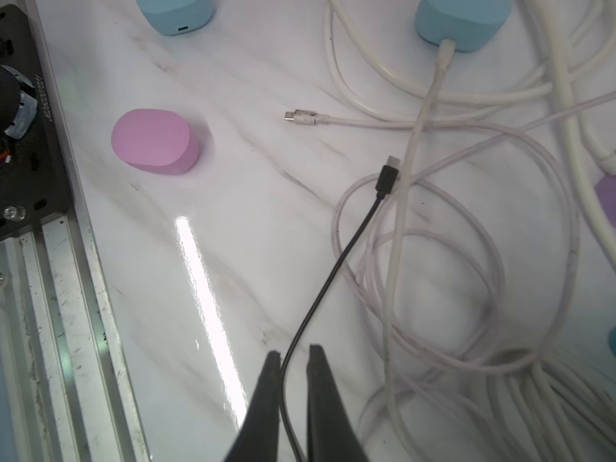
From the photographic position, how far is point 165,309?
181 mm

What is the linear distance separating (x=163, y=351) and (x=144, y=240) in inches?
3.05

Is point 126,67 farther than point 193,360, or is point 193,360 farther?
point 126,67

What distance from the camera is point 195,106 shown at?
0.204 meters

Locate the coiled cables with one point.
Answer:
(548, 375)

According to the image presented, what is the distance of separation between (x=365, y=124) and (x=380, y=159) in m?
0.028

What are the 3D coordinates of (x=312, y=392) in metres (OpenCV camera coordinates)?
(0.001, 0.043, 0.076)

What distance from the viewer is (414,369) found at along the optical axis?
0.175m

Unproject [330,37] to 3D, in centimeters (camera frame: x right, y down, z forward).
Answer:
(1.7, -14.8, 21.0)

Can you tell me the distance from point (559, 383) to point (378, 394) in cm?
10.6

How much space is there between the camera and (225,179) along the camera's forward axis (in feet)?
0.639

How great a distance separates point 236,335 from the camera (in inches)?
7.03

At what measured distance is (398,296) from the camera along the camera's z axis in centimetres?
18.2

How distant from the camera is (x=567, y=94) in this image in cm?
19.4

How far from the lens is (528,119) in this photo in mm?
200

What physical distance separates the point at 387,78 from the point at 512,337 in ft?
0.617

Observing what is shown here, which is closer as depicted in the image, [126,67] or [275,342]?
[275,342]
